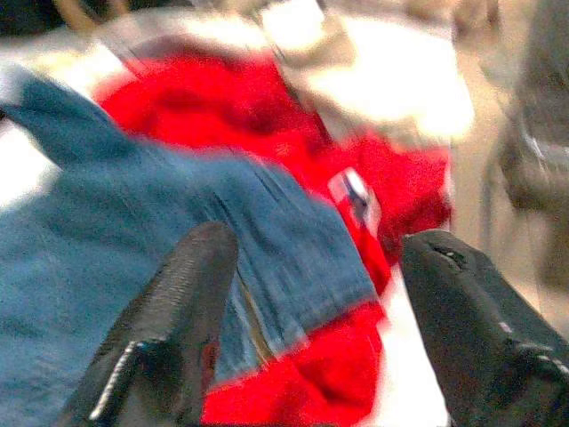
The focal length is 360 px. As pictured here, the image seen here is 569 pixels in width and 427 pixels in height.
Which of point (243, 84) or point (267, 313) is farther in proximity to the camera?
point (243, 84)

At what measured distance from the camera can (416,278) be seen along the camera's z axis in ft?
0.306

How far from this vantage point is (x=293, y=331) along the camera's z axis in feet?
0.624

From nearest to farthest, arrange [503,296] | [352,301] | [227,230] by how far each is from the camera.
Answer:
[503,296], [227,230], [352,301]

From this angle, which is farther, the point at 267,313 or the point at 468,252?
the point at 267,313

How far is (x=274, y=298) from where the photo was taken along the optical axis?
0.200 meters

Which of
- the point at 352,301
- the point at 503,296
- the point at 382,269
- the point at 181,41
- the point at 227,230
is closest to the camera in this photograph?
the point at 503,296

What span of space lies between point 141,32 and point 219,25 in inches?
2.88

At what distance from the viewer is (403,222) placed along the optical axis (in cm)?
27.3

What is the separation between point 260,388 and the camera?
188 mm

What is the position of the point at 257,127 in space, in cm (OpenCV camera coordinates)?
(-2.7, -8.1, 34.0)

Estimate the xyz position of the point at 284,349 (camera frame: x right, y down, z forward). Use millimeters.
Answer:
(0, 72, 191)

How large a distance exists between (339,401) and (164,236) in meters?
0.148

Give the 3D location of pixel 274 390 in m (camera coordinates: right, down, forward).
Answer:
(-0.006, 0.093, 0.187)

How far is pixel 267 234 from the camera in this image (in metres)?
0.216

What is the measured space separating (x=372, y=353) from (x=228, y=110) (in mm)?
234

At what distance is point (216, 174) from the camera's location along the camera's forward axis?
0.747 ft

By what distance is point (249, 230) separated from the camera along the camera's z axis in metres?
0.222

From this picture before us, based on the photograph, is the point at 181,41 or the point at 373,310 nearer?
the point at 373,310

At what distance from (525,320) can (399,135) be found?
1.155 feet

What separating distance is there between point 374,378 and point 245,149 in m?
0.185

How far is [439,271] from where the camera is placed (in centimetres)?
7.9

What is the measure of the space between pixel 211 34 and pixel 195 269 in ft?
1.097
